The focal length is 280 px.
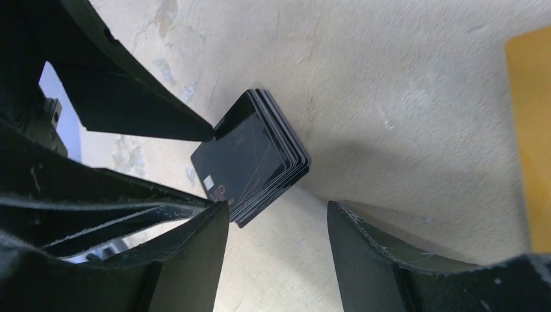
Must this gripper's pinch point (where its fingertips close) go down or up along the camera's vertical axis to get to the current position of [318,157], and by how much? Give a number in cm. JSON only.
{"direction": "up", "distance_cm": 2.7}

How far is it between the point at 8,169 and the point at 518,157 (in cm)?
15.9

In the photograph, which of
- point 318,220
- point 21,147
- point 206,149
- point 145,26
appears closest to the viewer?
point 21,147

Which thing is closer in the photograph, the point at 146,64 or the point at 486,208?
the point at 486,208

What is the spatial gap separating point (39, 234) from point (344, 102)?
145 mm

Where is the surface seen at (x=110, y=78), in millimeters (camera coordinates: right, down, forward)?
(-82, -39, 135)

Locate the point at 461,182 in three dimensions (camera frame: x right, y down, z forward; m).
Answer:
(0.071, 0.009, 0.111)

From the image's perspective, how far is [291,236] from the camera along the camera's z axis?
0.583ft

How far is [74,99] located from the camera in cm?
14.3

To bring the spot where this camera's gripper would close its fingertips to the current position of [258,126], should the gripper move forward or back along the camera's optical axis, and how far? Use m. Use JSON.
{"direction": "forward", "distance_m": 0.019}

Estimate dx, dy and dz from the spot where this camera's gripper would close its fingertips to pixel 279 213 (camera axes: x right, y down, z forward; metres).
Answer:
(0.001, 0.008, 0.033)

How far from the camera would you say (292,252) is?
0.589ft

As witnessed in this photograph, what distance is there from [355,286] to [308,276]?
8.4 cm

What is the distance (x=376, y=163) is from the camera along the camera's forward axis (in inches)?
5.23

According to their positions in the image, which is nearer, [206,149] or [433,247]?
[433,247]

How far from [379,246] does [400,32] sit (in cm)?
8.8

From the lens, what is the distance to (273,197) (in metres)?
0.179

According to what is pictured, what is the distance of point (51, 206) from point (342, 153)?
0.392ft

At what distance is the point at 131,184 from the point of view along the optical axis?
118 mm

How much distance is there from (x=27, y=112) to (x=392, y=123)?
0.155 meters

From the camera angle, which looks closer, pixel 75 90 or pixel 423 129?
pixel 423 129

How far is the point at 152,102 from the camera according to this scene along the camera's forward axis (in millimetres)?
151

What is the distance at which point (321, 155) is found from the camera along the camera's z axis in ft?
0.500

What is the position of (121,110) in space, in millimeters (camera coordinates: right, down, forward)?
(-88, -27, 154)

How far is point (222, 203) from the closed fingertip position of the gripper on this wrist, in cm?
3.0

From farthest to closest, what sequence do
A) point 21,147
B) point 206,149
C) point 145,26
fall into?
point 145,26, point 206,149, point 21,147

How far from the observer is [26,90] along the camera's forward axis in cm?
11.4
